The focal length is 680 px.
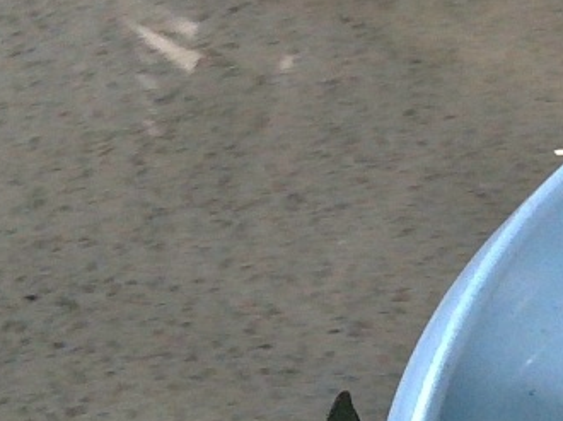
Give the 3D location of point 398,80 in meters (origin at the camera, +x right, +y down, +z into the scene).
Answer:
(0.041, -0.045, 0.243)

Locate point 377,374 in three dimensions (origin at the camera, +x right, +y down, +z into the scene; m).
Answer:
(0.029, 0.048, 0.197)

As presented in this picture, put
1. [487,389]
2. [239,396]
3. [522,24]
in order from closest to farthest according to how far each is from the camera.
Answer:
1. [487,389]
2. [239,396]
3. [522,24]

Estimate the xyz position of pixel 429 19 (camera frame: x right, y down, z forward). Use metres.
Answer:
(0.055, -0.070, 0.257)

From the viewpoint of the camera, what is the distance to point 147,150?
0.708 ft

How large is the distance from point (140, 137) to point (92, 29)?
0.140 ft

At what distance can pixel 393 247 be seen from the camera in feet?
0.706

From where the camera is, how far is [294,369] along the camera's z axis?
194 millimetres

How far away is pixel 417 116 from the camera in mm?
238

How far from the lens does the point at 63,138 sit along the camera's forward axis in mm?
213

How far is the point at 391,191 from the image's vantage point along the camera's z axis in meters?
0.224

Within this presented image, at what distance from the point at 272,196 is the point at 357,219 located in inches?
1.10

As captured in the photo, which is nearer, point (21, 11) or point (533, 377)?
point (533, 377)

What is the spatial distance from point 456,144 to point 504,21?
0.061m

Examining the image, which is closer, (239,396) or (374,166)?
(239,396)

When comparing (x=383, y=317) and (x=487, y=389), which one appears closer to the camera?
(x=487, y=389)

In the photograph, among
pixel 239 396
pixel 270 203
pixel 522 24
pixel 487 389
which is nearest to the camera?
pixel 487 389

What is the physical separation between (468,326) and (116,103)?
0.169 meters

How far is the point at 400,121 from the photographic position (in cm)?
23.6

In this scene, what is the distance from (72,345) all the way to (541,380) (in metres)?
0.124

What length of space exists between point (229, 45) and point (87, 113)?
0.053 m

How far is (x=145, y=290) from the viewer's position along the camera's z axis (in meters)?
0.197

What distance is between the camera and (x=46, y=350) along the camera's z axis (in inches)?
7.32
